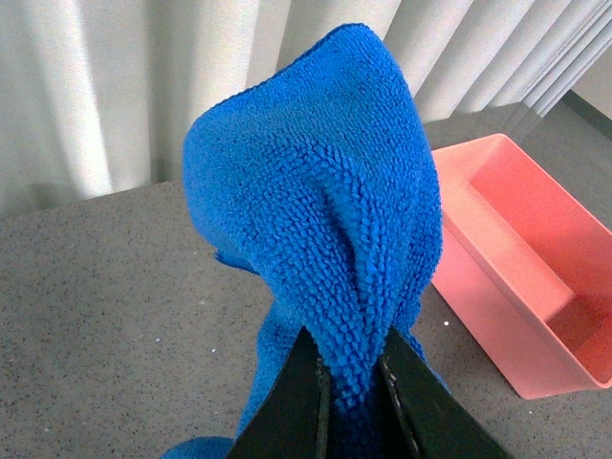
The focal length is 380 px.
The extra depth of pixel <163, 111> over pixel <120, 314> is 7.6 centimeters.
The camera is separated from pixel <255, 301> by 44.7 centimeters.
Of pixel <98, 123> and pixel <593, 16>, the one in front from the camera's view is pixel <98, 123>.
Between pixel <392, 134> and pixel <114, 368>, the nearer to the camera turns out to be pixel <392, 134>.
